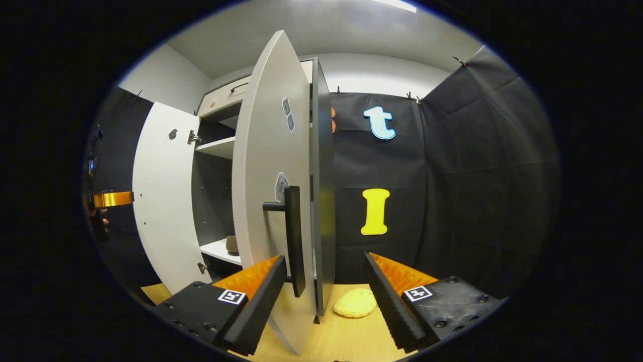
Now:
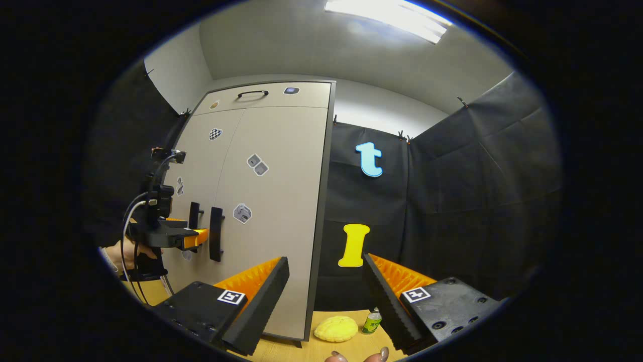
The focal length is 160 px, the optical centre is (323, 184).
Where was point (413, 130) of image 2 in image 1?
[421, 91]
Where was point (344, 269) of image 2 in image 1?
[367, 237]
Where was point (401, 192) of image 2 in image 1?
[418, 154]
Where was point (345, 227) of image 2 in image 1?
[364, 193]
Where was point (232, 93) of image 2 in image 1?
[225, 90]
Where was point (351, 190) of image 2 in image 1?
[367, 156]
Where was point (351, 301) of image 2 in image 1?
hidden
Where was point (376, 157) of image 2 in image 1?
[386, 120]
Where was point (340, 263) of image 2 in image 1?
[363, 231]
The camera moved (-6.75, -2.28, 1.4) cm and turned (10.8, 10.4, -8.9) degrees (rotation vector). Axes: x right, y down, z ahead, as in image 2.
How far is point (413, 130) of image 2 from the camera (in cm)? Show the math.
In image 1: (421, 91)
Lens distortion: too large to triangulate
Estimated depth ≈ 128.7 cm
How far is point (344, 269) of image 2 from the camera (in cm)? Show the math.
In image 1: (367, 237)
Lens distortion: too large to triangulate
Estimated depth ≈ 82.2 cm
